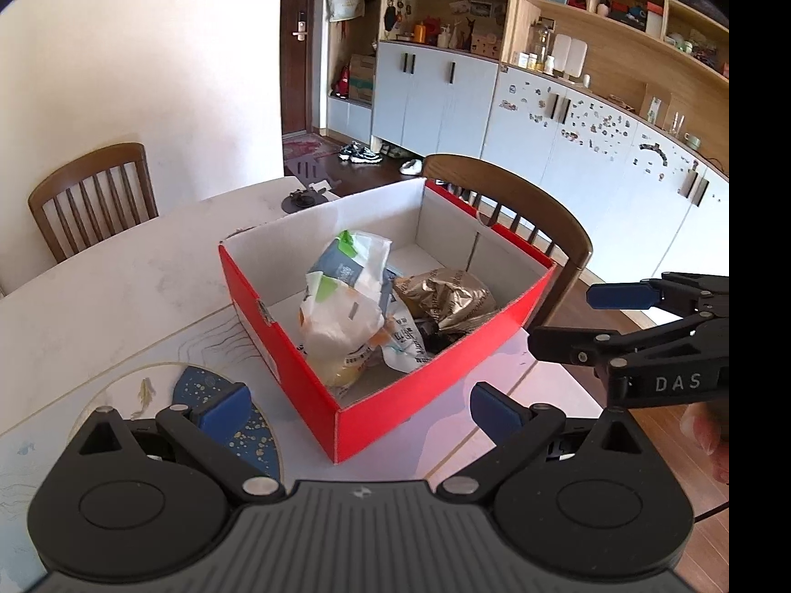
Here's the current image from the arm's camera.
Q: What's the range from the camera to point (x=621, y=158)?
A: 1193 millimetres
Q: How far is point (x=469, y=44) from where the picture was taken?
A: 1705 millimetres
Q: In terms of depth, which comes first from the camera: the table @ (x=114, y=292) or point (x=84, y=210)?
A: the table @ (x=114, y=292)
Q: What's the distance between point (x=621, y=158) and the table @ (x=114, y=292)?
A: 1947 millimetres
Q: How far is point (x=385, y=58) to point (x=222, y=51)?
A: 1591 millimetres
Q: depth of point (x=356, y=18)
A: 2139 millimetres
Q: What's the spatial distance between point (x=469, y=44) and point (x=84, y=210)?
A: 2357 millimetres
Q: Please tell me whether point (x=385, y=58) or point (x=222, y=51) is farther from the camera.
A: point (x=385, y=58)
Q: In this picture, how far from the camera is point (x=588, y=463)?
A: 57 millimetres
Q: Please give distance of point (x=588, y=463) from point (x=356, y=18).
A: 3218 millimetres
